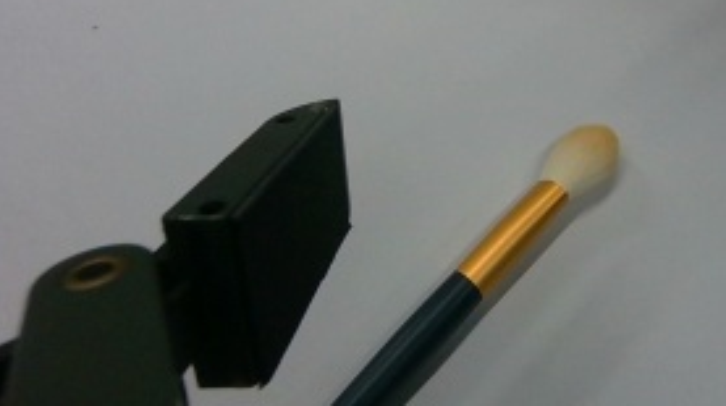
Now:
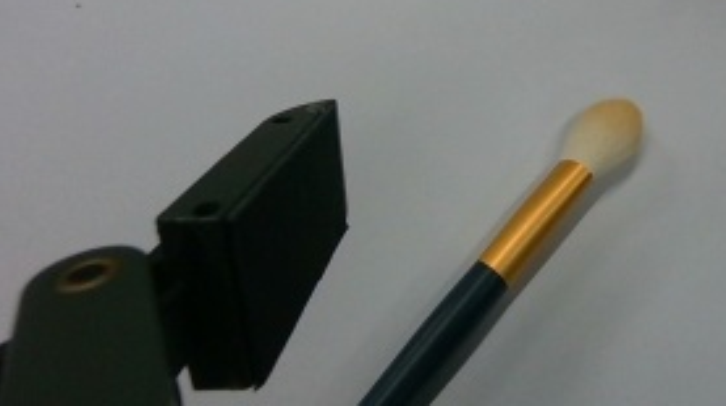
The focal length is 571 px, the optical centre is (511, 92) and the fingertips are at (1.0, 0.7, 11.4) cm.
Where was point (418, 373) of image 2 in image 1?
[392, 375]
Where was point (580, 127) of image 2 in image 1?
[558, 150]
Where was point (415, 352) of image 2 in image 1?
[390, 355]
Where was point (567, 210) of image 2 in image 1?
[543, 227]
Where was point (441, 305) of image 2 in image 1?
[418, 311]
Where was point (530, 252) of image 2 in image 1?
[506, 264]
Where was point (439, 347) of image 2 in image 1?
[413, 350]
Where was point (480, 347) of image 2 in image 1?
[456, 351]
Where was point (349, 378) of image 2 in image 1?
[327, 380]
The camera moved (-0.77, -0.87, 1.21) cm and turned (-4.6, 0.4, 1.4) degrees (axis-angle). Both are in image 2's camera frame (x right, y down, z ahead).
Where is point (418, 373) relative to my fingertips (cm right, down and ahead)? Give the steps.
Same point in image 1: (392, 375)
Lens distortion: small
Corrected for the turn = (392, 375) rotated by (4.6, -0.4, -1.4) degrees = (398, 323)
Parallax in y = 323 - 373 = -50 px
Pixels from centre = 323 - 92 = 231 px
Depth = (focal length * move down - pixels from centre * move ahead) / parallax = (571 * (-0.87) - 231 * 1.21) / (-50) = (-496.77 - 279.51) / (-50) = -776.28 / (-50) = 15.5 cm
Right of the camera = (x - centre x) * depth / focal length = (418 - 511) * 15.5 / 571 = -2.5 cm
Down from the camera = (y - centre y) * depth / focal length = (373 - 92) * 15.5 / 571 = 7.6 cm
From the fingertips = (right, down, depth) - fingertips = (-2.5, 7.6, 15.5) - (1.0, 0.7, 11.4) = (-3.5, 6.9, 4.1) cm
Would closing now pinch that exact spot? no
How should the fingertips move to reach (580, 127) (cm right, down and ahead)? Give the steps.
Same point in image 1: (558, 150)
Lens distortion: small
Corrected for the turn = (558, 150) rotated by (4.6, -0.4, -1.4) degrees = (555, 103)
Parallax in x = 555 - 580 = -25 px
Pixels from centre = 555 - 511 = 44 px
Depth = (focal length * move right - pixels from centre * move ahead) / parallax = (571 * (-0.77) - 44 * 1.21) / (-25) = (-439.67 - 53.24) / (-25) = -492.91 / (-25) = 19.7 cm
Right of the camera = (x - centre x) * depth / focal length = (580 - 511) * 19.7 / 571 = 2.4 cm
Down from the camera = (y - centre y) * depth / focal length = (127 - 92) * 19.7 / 571 = 1.2 cm
From the fingertips = (right, down, depth) - fingertips = (2.4, 1.2, 19.7) - (1.0, 0.7, 11.4) = (1.4, 0.5, 8.3) cm
Would closing now pinch that exact spot? no
